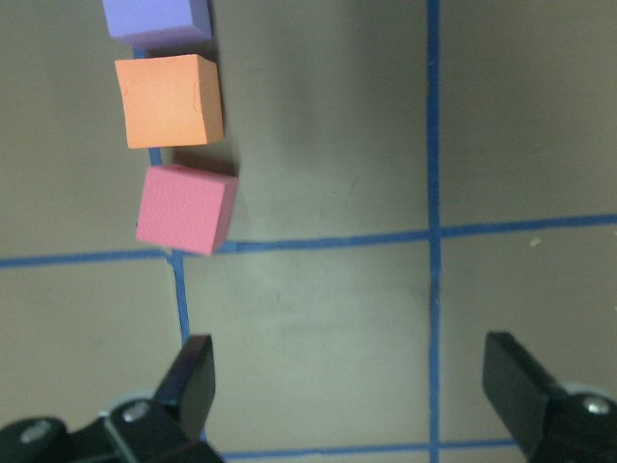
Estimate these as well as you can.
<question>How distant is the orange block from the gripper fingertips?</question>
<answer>approx. 23.9 cm</answer>
